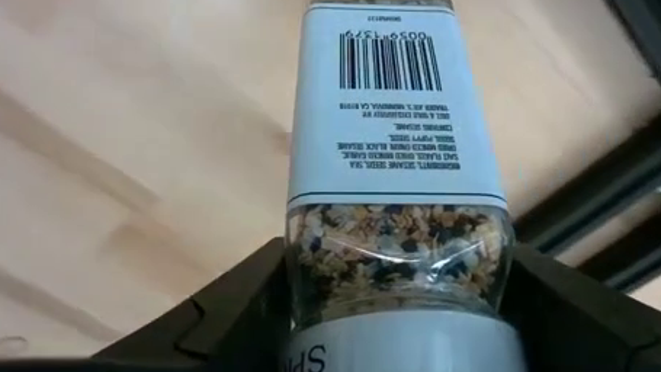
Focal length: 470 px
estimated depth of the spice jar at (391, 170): 8.9 cm
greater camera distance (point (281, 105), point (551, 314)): point (281, 105)
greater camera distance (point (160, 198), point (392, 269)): point (160, 198)
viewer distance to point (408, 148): 9.3 cm
